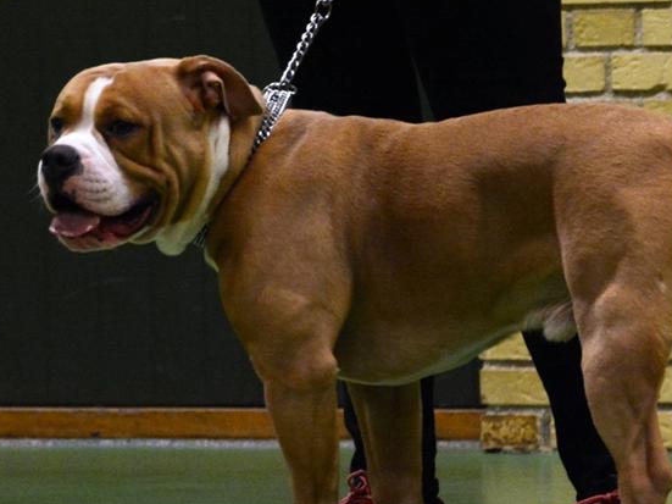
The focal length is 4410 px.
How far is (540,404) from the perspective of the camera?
1324 cm

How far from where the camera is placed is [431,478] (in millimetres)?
7275

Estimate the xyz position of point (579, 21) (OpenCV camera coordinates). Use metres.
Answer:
(0.73, -0.69, 13.23)

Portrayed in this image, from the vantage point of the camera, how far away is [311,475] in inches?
250

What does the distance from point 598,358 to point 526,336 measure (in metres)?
1.04

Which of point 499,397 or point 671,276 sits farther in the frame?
point 499,397

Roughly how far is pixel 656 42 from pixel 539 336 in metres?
5.97

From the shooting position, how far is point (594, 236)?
6.07 m

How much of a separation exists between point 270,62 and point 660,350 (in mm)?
8342

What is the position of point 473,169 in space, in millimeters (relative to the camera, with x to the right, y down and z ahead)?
(198, -119, 6343)

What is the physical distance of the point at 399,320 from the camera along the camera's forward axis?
6444 mm

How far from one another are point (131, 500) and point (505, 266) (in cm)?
420

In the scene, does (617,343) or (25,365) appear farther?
(25,365)

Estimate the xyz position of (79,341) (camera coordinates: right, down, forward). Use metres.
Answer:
(-0.86, 0.30, 14.91)

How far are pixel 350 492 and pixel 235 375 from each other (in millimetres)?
7192

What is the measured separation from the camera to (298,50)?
7121 mm

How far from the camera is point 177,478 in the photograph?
11694mm

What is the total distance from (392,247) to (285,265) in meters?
0.20

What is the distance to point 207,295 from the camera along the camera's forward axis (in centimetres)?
1465

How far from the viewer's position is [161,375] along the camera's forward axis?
581 inches

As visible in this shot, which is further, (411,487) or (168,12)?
(168,12)
